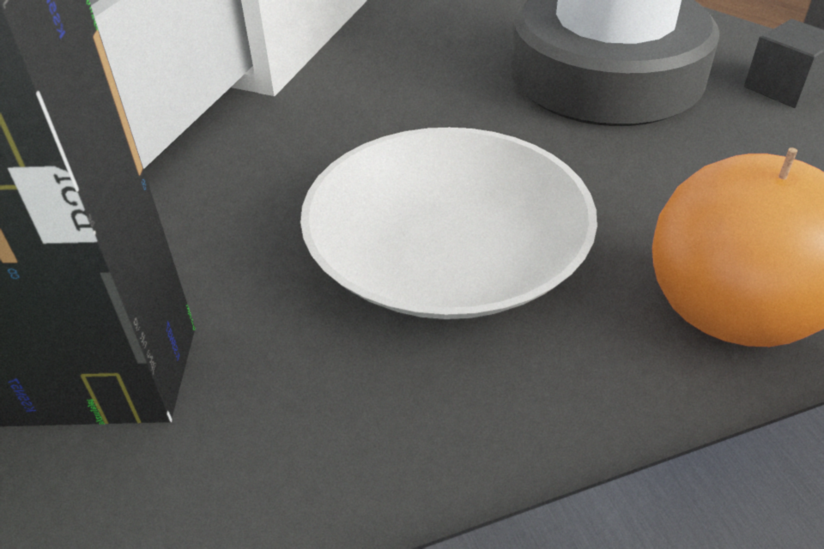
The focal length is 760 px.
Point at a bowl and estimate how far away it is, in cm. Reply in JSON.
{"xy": [449, 222], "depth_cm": 31.6}
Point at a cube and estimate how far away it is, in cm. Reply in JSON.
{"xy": [788, 63], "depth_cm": 37.3}
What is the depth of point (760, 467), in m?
0.22
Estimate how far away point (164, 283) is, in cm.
24.7
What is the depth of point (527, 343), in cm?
27.2
